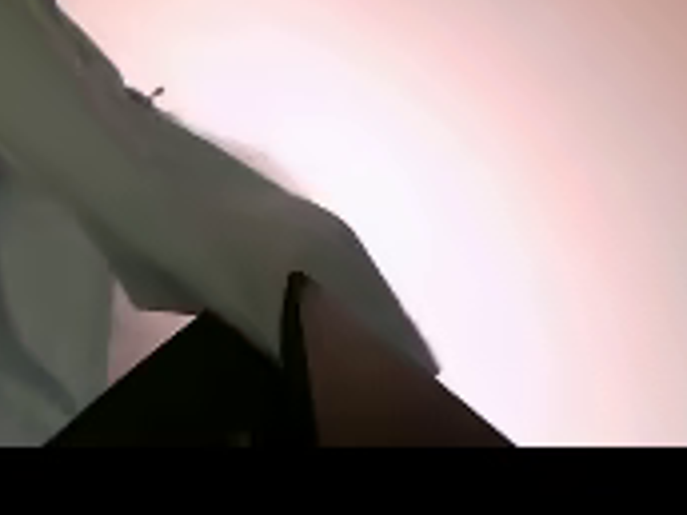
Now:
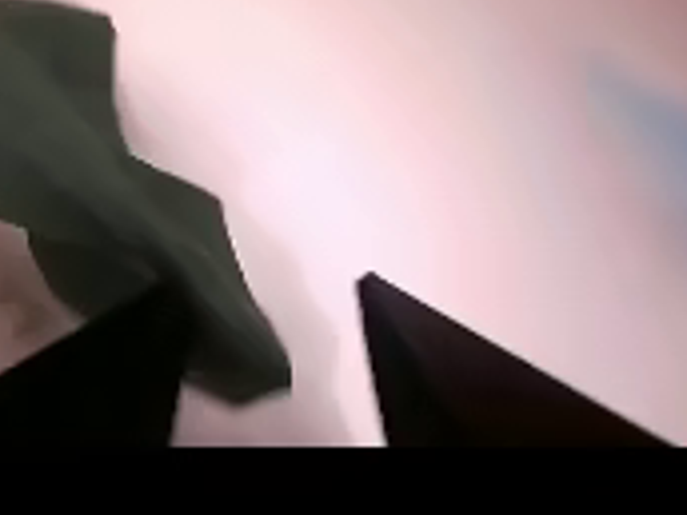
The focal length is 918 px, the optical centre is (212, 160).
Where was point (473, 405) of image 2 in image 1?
on the gripper
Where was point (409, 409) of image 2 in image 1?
on the gripper
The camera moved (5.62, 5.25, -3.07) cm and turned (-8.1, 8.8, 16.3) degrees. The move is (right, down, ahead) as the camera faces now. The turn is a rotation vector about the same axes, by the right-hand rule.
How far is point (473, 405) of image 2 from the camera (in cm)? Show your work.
Match in image 1: it moves with the camera, so can't triangulate
Estimated depth ≈ 11.4 cm
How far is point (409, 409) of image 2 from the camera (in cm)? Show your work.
Match in image 1: it moves with the camera, so can't triangulate
Estimated depth ≈ 13.9 cm
